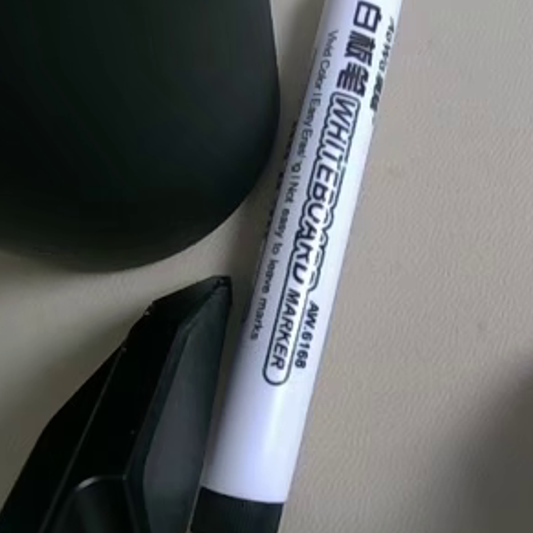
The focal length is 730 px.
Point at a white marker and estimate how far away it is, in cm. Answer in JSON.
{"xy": [299, 228], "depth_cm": 12.7}
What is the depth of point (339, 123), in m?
0.131
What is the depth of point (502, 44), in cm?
14.2
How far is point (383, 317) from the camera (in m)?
0.131
